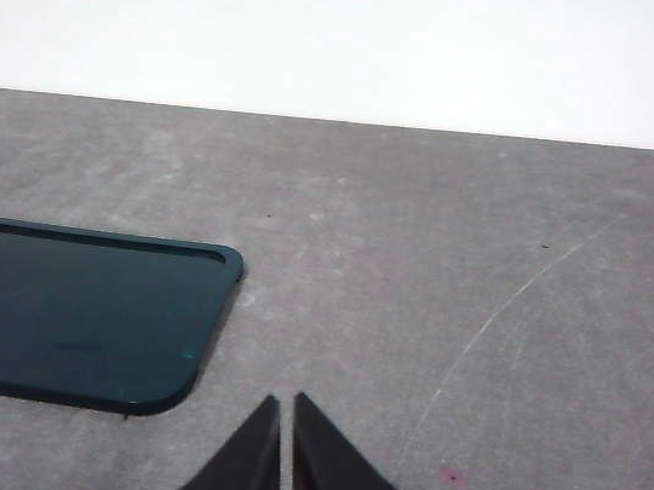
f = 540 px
What's the remaining forward stroke to the dark tray at (45, 309)?
[a] 20.4 centimetres
[b] 10.1 centimetres
[c] 5.0 centimetres
-> [a]
What's the left-right separation from the fingertips to the dark tray at (45, 309)?
[a] left 14.6 centimetres
[b] right 14.6 centimetres
-> [a]
